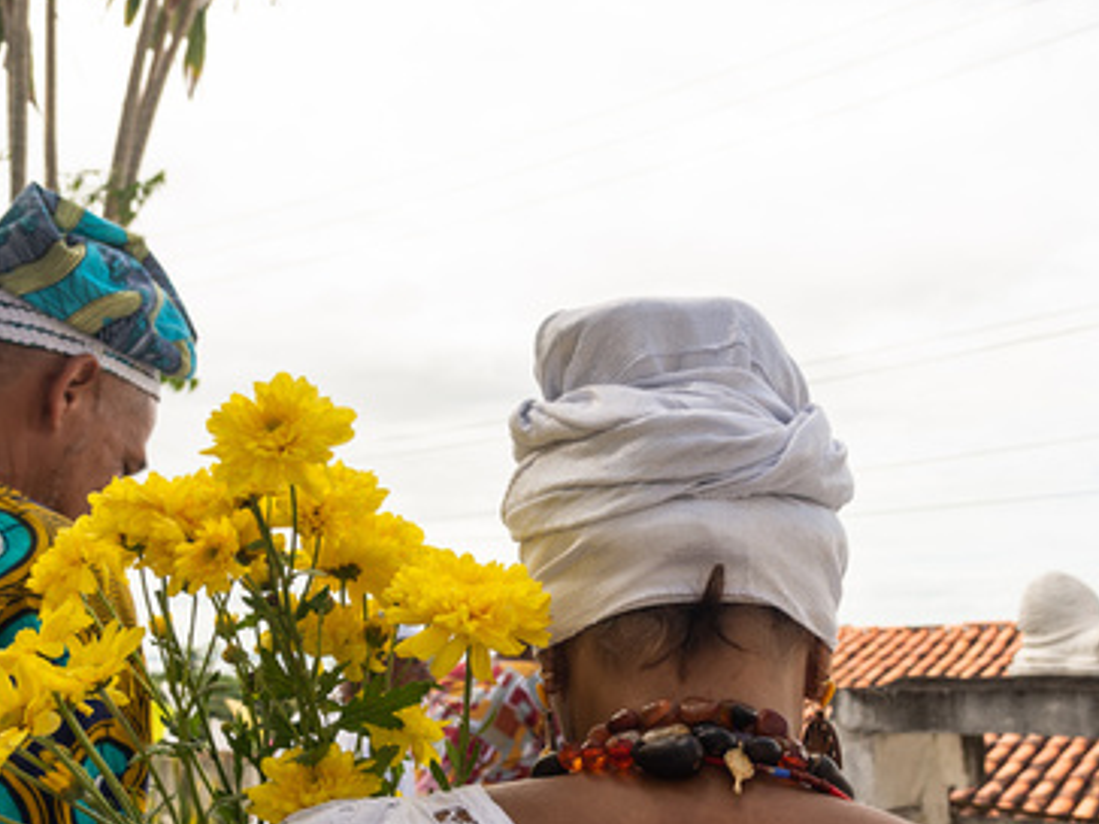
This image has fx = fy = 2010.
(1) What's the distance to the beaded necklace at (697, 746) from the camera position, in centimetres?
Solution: The depth is 108.6 centimetres.
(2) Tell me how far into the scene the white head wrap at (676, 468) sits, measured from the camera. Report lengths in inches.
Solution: Depth: 45.4 inches.
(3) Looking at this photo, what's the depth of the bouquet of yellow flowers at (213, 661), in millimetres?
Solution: Estimated at 1193 millimetres.
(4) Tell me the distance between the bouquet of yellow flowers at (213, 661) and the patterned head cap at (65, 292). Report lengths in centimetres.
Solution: approx 57.4 centimetres
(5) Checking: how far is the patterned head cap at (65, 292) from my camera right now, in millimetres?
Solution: It's roughly 1639 millimetres from the lens.
